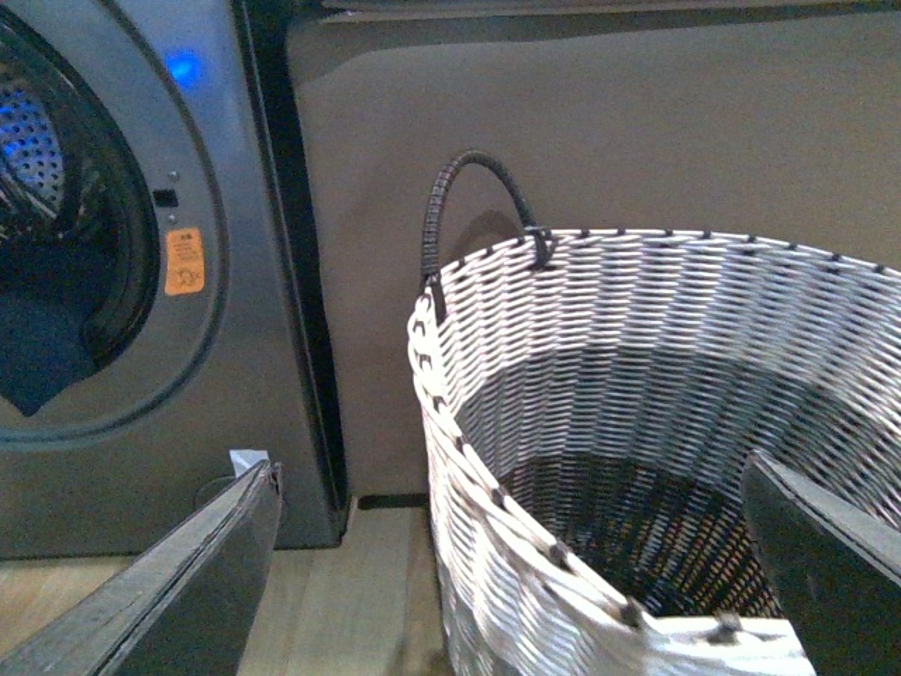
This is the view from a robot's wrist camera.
In this wrist-cam shot, is the woven basket at (606, 318) on the left or the right side of the fingers? Reply in plain English. Easy: right.
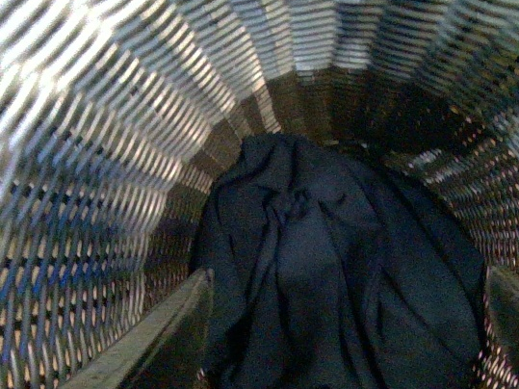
In this wrist-cam shot, is the basket at (116, 99) on the left or the right side of the fingers? Reply in plain English. Easy: left.
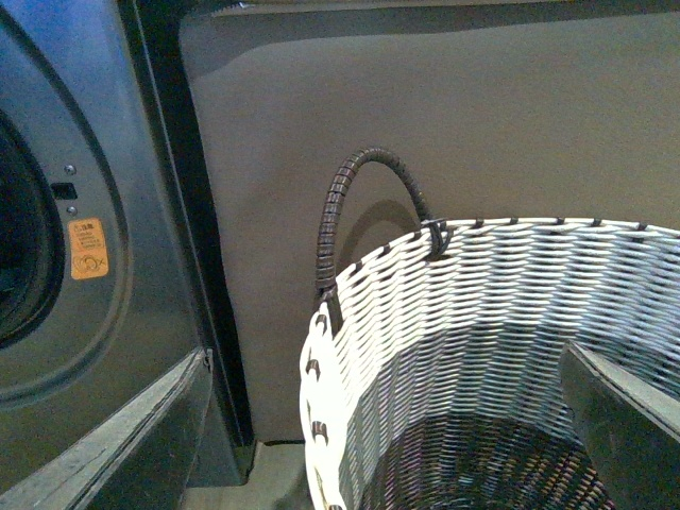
In this wrist-cam shot, is the woven basket at (478, 239) on the left or the right side of the fingers? Reply in plain English. Easy: right.
